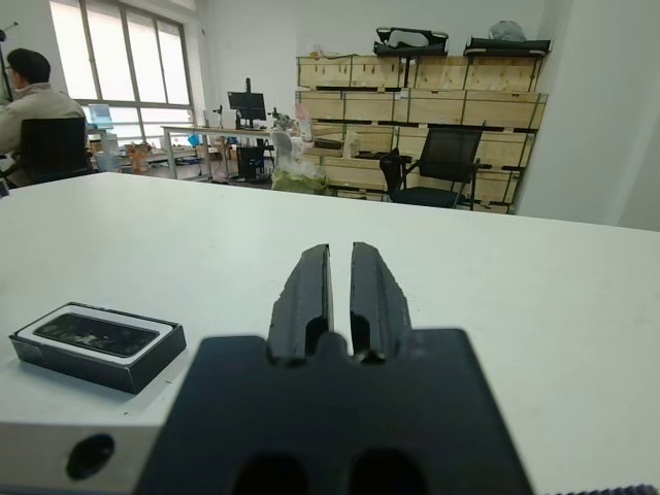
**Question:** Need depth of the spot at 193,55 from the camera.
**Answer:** 420.8 cm, roughly.

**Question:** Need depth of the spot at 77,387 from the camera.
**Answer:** 19.3 cm, roughly.

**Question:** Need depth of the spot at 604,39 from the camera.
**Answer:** 182.0 cm, roughly.

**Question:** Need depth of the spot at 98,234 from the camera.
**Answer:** 43.9 cm, roughly.

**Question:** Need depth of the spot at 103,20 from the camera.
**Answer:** 340.1 cm, roughly.

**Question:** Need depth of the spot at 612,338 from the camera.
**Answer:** 26.2 cm, roughly.

